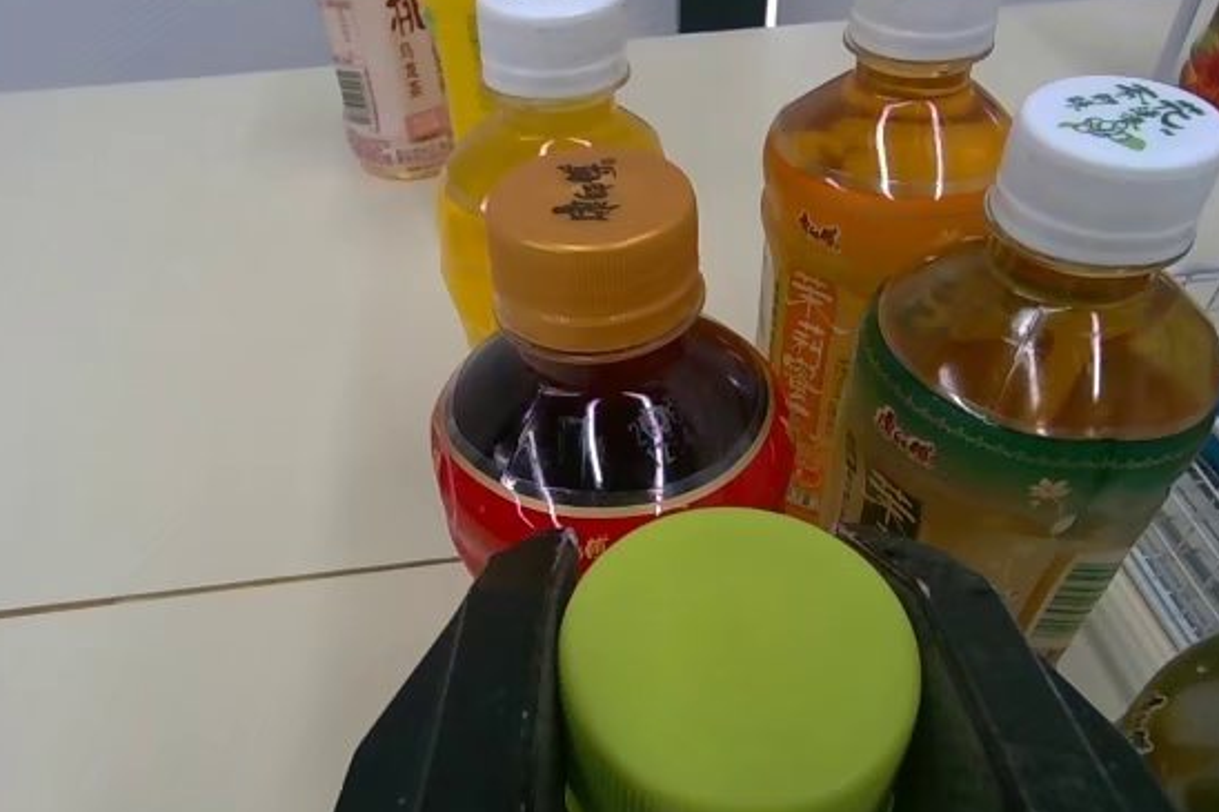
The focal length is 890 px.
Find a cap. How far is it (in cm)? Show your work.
Location: (739, 657)
Edges: (563, 700), (917, 700)
Apparent span = 917 − 563 = 354 px
Physical span ≈ 2.8 cm
Distance = focal length × physical span / apparent span = 890 × 2.8 / 354 = 7.0 cm
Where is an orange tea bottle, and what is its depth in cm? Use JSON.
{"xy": [881, 159], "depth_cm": 18.9}
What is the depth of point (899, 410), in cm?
15.2
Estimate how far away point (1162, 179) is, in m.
0.119
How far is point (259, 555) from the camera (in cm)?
27.6
